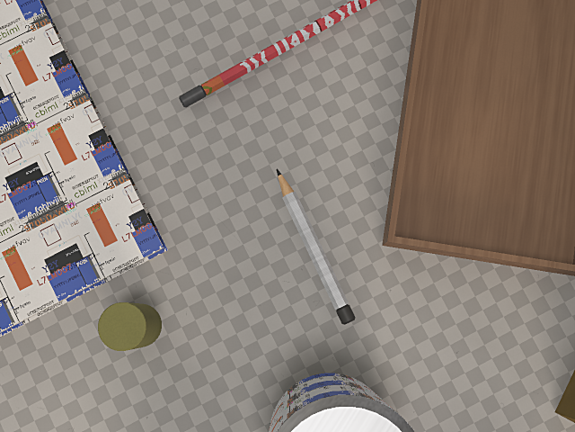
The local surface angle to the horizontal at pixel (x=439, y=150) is 0 deg.
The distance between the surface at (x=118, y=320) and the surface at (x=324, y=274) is 4 inches.
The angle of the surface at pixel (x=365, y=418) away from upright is 90 deg.
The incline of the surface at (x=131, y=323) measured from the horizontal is 0 deg.
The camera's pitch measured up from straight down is 8 deg.
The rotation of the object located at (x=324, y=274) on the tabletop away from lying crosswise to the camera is 65 deg.
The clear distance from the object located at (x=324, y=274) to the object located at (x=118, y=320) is 4 inches.
